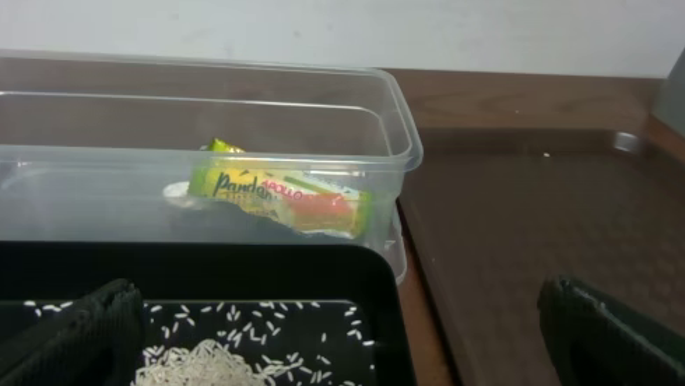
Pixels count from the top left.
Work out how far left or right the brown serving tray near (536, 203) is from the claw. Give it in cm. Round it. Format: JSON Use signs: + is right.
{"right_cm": 17}
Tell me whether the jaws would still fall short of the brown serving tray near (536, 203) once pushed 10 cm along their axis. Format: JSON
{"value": true}
